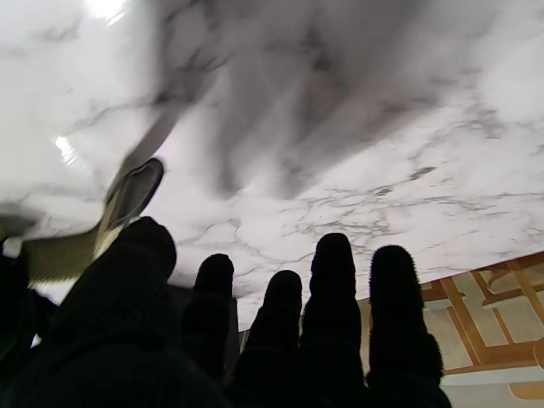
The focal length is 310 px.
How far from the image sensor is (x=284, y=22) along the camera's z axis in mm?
101

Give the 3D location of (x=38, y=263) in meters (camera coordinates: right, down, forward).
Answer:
(-0.164, 0.042, 0.205)

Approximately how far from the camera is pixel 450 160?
0.180 metres

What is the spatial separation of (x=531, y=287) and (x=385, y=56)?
53.4 cm

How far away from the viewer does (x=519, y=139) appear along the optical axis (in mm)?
171

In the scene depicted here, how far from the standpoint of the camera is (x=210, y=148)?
14.7cm

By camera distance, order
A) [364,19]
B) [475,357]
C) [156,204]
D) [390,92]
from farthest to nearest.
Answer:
[475,357] → [156,204] → [390,92] → [364,19]

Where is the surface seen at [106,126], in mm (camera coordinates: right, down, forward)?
(-70, -33, 127)

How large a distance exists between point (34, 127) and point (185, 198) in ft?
0.268

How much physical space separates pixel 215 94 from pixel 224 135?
0.076 ft

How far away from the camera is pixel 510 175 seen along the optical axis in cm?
20.4

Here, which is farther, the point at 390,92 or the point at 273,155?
the point at 273,155

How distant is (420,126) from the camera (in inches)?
5.99

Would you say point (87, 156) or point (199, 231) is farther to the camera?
point (199, 231)

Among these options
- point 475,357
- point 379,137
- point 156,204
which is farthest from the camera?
point 475,357

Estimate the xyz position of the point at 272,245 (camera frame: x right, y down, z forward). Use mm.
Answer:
(0, 35, 261)

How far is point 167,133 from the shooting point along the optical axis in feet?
0.444

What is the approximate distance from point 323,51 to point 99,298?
4.08 inches

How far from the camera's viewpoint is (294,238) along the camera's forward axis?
0.834 feet

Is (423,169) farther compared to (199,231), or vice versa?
(199,231)

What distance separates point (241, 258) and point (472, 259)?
26.5 cm

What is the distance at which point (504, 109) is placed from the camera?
0.150 m

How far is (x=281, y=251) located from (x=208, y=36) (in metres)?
0.203
